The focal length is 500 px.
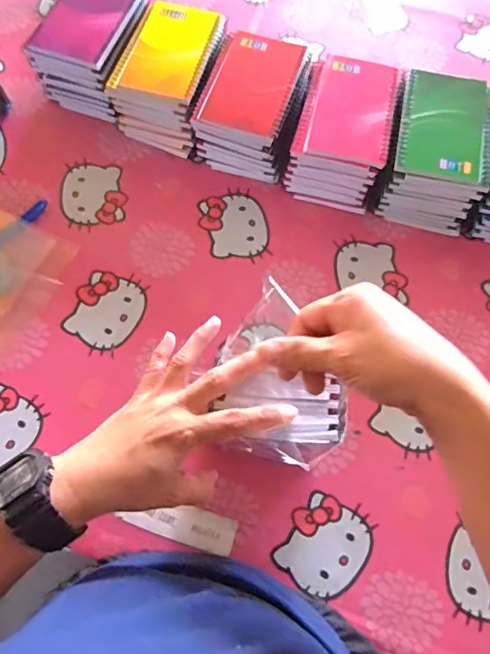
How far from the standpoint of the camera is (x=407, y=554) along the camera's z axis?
447mm

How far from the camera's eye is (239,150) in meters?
0.54

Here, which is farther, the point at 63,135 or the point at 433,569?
the point at 63,135

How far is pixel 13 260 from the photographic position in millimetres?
523

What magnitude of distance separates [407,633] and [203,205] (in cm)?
45.3

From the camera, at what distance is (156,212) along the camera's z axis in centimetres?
54.9

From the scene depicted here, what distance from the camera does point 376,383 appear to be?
26.9cm

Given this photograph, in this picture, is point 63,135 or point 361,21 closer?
point 63,135

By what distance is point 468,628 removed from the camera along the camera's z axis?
0.42 metres

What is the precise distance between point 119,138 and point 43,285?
0.20 meters

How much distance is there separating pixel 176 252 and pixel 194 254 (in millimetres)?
19

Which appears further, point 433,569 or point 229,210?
point 229,210

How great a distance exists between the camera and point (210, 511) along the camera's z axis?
451 millimetres

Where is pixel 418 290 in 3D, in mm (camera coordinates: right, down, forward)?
(182, -39, 526)

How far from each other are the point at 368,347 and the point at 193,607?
0.586 ft

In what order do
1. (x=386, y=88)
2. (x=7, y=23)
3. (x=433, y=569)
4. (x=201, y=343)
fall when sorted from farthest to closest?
1. (x=7, y=23)
2. (x=386, y=88)
3. (x=433, y=569)
4. (x=201, y=343)

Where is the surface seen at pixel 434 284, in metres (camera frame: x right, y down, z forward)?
(0.200, -0.046, 0.530)

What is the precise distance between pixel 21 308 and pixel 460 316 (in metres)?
0.45

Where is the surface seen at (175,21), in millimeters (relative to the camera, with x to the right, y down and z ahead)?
(-78, -343, 553)

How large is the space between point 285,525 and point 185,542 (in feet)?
0.29

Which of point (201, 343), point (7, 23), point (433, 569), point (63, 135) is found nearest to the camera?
point (201, 343)

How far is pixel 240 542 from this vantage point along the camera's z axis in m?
0.44

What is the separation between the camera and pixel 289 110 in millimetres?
528
